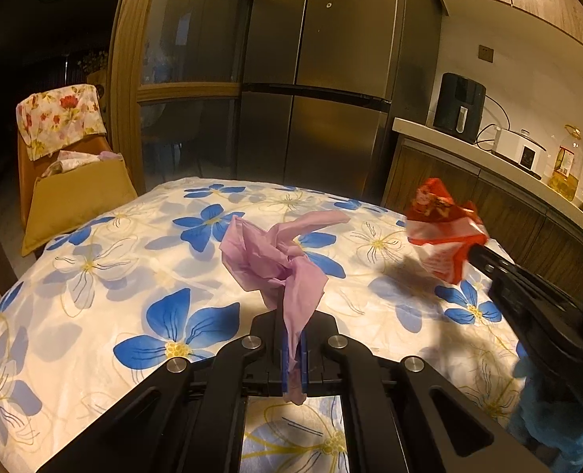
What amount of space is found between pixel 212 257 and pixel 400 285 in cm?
19.5

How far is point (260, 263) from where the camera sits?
0.114 meters

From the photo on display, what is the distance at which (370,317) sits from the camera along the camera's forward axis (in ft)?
0.650

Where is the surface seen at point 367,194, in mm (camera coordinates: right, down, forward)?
(269, -149, 835)

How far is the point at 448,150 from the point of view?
25.33 inches

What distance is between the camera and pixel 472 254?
0.165 m

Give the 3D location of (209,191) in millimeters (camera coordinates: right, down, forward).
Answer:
(-138, -75, 391)

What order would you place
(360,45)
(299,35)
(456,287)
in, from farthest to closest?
(299,35) → (360,45) → (456,287)

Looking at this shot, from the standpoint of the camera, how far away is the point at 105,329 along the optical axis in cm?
13.4

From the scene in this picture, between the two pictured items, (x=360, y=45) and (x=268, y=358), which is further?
(x=360, y=45)

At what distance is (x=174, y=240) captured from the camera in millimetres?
245

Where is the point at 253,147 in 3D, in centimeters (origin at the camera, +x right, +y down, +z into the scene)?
(-17.9, -41.5, 107.5)

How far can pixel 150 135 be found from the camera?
871mm

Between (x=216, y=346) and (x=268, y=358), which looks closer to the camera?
(x=268, y=358)

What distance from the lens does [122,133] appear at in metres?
0.749

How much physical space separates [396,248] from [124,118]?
102.7 cm

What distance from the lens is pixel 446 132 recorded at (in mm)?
857

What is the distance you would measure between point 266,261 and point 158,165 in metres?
1.110

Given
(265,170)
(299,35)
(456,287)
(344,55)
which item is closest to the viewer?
(456,287)

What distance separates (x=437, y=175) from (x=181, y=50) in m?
1.163

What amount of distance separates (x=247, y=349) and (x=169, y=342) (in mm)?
111

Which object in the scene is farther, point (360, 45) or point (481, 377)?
point (360, 45)

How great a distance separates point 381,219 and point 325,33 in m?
0.729
